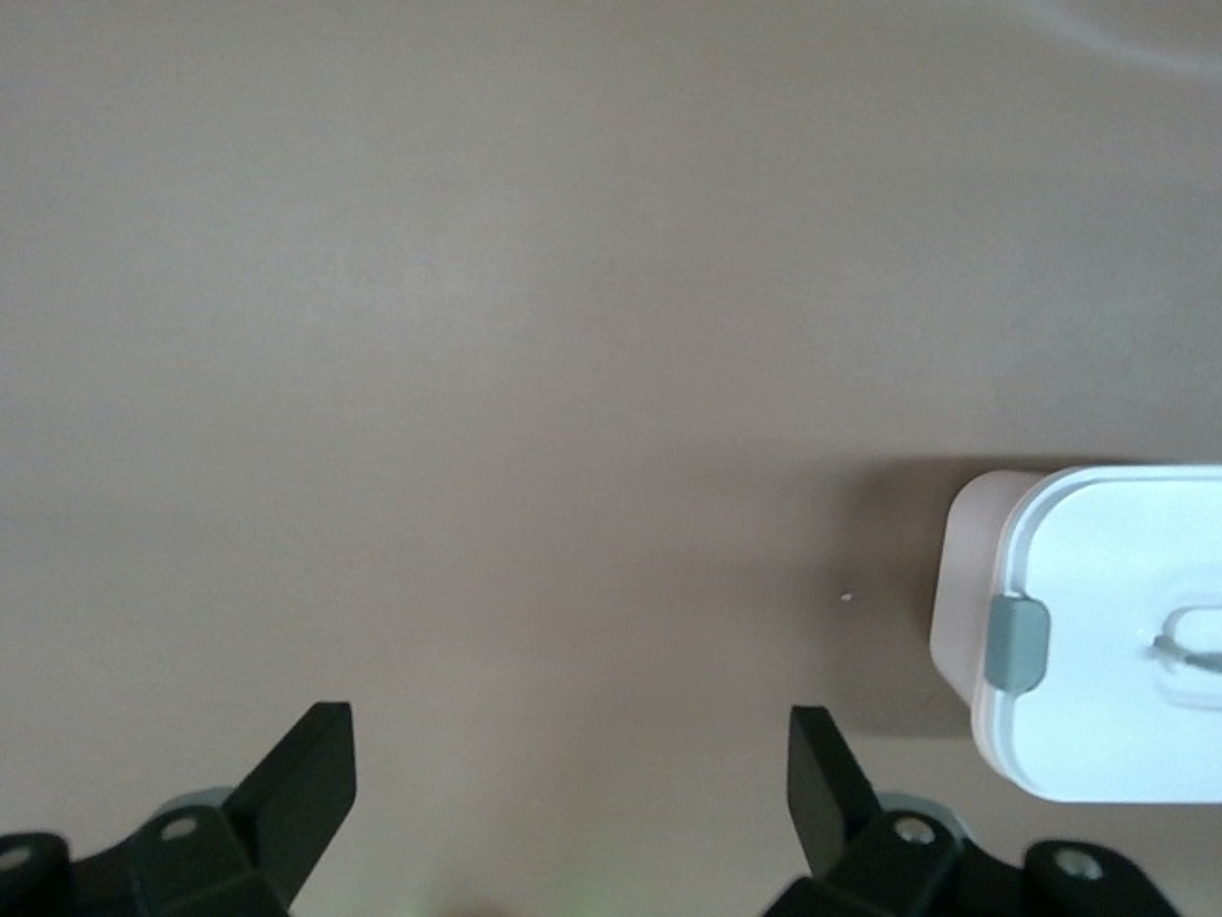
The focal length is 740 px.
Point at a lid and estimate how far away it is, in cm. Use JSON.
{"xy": [1096, 705], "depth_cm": 50.3}
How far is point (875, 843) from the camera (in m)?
0.102
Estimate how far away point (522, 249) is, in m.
0.601
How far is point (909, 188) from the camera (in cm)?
60.3
